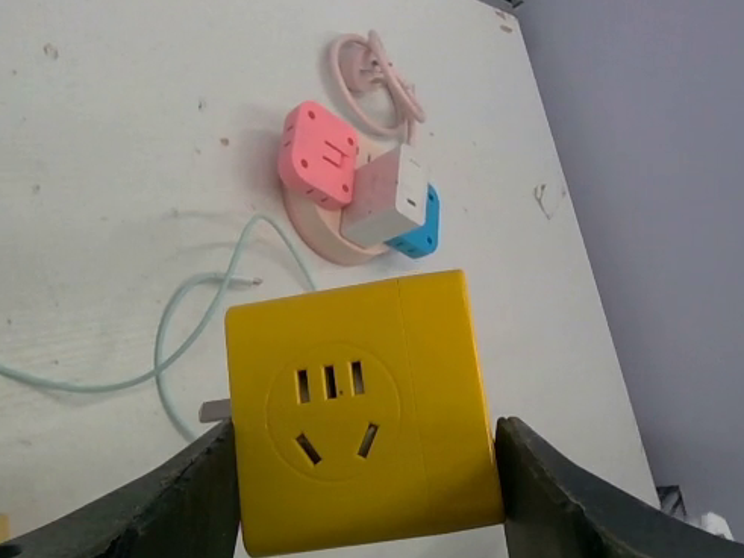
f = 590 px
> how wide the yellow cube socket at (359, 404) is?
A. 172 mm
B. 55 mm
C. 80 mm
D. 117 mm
B.
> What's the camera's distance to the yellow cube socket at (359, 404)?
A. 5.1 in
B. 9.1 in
A.
